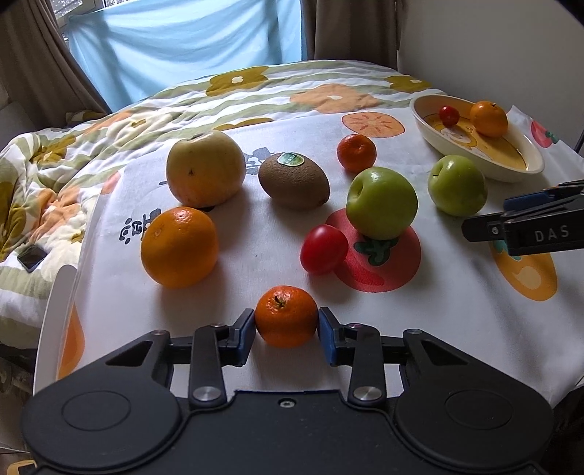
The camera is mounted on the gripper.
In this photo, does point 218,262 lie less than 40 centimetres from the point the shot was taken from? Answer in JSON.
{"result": true}

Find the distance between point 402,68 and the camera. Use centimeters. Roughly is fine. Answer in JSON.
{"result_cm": 118}

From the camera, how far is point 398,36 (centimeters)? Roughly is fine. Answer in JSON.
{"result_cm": 104}

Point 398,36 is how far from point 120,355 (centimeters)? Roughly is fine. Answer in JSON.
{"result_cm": 168}

